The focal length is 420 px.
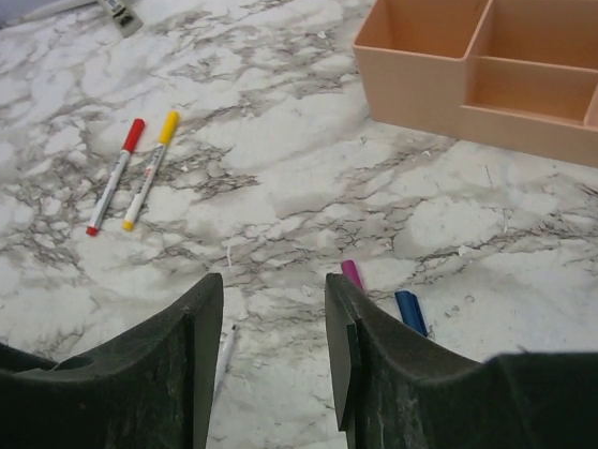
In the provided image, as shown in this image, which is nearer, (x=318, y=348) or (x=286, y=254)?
(x=318, y=348)

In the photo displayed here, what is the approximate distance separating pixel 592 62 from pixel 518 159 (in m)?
0.078

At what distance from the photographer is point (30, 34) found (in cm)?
66.1

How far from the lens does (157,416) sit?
6.6 centimetres

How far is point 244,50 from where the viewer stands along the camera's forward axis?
483 mm

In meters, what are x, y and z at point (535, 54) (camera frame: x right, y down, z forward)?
(0.175, -0.126, 0.314)

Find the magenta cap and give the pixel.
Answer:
(350, 272)

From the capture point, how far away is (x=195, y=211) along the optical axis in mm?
406

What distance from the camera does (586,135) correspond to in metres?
0.284

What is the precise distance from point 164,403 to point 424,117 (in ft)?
1.073

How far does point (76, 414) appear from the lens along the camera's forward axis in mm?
47

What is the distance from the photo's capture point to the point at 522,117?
0.973ft

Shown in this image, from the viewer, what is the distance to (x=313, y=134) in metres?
0.400

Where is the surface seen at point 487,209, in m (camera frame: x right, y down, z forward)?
(0.142, -0.011, 0.319)

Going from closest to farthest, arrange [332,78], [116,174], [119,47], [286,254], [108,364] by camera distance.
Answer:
[108,364] → [286,254] → [332,78] → [116,174] → [119,47]

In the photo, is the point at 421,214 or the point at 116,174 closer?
the point at 421,214

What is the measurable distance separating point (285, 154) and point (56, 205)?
0.906ft

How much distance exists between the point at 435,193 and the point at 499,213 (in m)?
0.050
